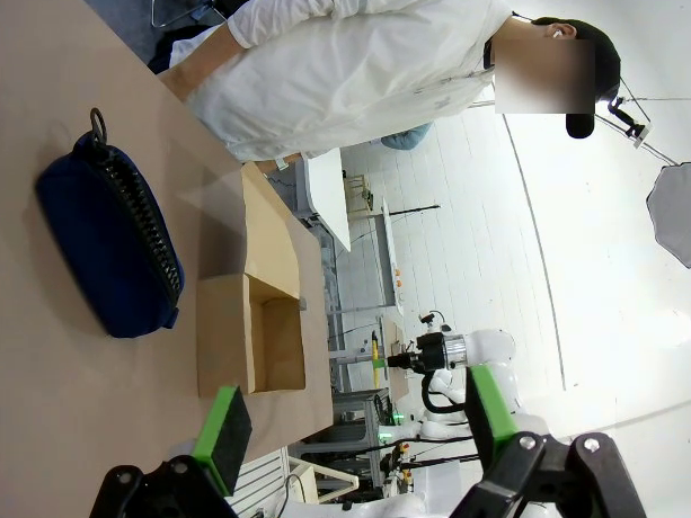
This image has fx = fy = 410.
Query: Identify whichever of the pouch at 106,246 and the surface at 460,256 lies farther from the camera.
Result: The surface at 460,256 is deeper.
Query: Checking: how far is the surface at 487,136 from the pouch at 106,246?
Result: I get 503.7 cm.
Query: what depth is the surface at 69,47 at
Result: It's about 35.6 cm away.
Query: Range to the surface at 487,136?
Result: It's roughly 472.0 cm from the lens.
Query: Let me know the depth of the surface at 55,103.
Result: Its depth is about 34.3 cm.
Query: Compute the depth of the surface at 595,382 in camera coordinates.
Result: About 369.2 cm.
